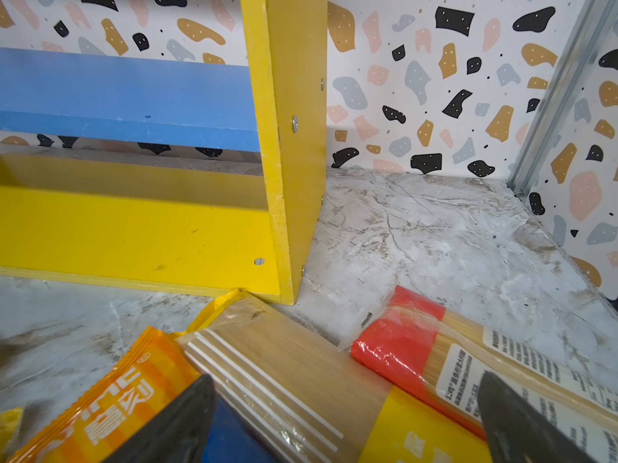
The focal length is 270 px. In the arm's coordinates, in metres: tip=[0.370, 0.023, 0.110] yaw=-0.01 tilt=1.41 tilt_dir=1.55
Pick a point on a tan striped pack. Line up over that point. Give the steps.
Tan striped pack: pixel (286, 370)
Spot straight below the gripper: (337, 450)
Error right in the image ≈ -0.031 m
Error up in the image ≈ 0.038 m
Image right, in the arm's axes = (cos(yaw), sin(yaw)) = (cos(-0.01), sin(-0.01)) = (1.000, -0.010)
Image up, in the arm's axes = (-sin(yaw), cos(yaw)) = (0.010, 1.000)
Move = error right * image right + error up * image up = -0.031 * (1.000, -0.010) + 0.038 * (0.010, 1.000) = (-0.031, 0.038) m
New position = tip + move = (0.370, 0.023) + (-0.031, 0.038) = (0.339, 0.061) m
Distance to move = sqrt((-0.031)^2 + 0.038^2) = 0.049 m
Lined up to begin with (within 0.02 m)? 0.049 >= 0.02, so no
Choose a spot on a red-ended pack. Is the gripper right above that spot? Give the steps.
Red-ended pack: pixel (417, 340)
Spot straight below the gripper: (337, 450)
Error right in the image ≈ 0.051 m
Error up in the image ≈ 0.058 m
Image right, in the arm's axes = (cos(yaw), sin(yaw)) = (cos(-0.01), sin(-0.01)) = (1.000, -0.010)
Image up, in the arm's axes = (-sin(yaw), cos(yaw)) = (0.010, 1.000)
Move = error right * image right + error up * image up = 0.051 * (1.000, -0.010) + 0.058 * (0.010, 1.000) = (0.052, 0.057) m
New position = tip + move = (0.370, 0.023) + (0.052, 0.057) = (0.422, 0.080) m
Distance to move = sqrt(0.052^2 + 0.057^2) = 0.077 m
Lined up (within 0.02 m)? 0.077 >= 0.02, so no
